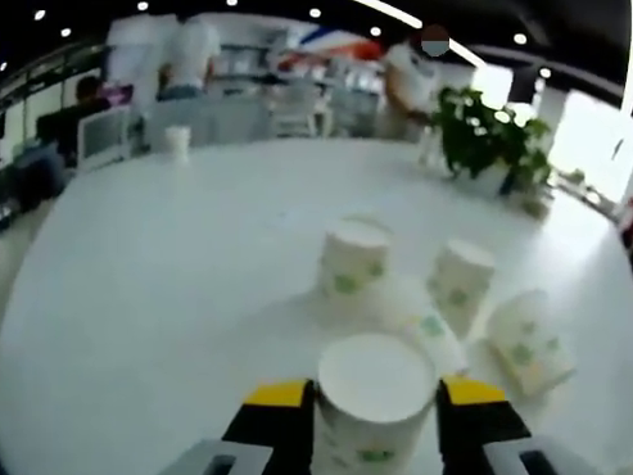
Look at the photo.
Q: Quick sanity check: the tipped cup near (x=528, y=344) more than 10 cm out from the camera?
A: Yep.
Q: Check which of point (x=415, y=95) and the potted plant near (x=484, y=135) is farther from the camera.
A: point (x=415, y=95)
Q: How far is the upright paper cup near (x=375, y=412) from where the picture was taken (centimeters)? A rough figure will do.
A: 9
